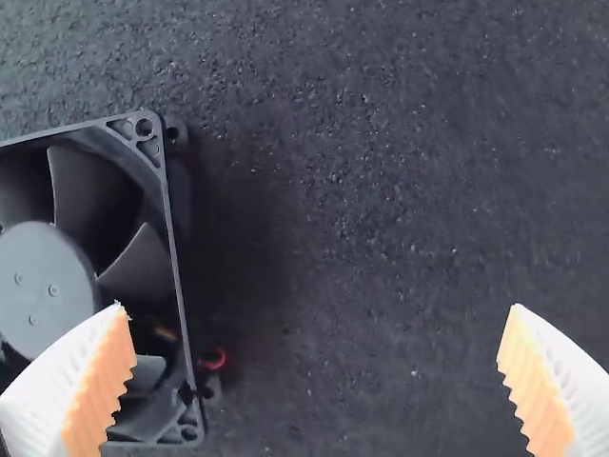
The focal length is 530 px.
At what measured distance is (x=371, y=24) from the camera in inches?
5.98

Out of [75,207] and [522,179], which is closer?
[75,207]

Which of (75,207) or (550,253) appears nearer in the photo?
(75,207)

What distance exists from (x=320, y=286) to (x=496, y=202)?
0.063 metres

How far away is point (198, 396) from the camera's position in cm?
13.3

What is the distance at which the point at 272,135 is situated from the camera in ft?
0.513

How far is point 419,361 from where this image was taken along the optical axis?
0.545 ft

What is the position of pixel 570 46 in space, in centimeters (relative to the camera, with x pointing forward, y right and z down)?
(15.2, 9.2, -6.9)

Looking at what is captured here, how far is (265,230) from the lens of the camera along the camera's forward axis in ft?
0.525

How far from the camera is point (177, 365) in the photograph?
0.135 m

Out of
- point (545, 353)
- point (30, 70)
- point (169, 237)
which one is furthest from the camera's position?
point (30, 70)

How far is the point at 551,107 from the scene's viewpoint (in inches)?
6.11

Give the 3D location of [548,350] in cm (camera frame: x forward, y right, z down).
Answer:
(10.8, 5.5, 2.6)

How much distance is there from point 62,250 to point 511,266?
0.138 metres

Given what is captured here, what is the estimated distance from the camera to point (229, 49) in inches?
6.00

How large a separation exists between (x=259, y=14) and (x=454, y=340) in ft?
0.403

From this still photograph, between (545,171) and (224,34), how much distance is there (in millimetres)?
114

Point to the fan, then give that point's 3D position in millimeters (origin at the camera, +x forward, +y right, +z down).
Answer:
(90, 287), at (129, -59, 13)
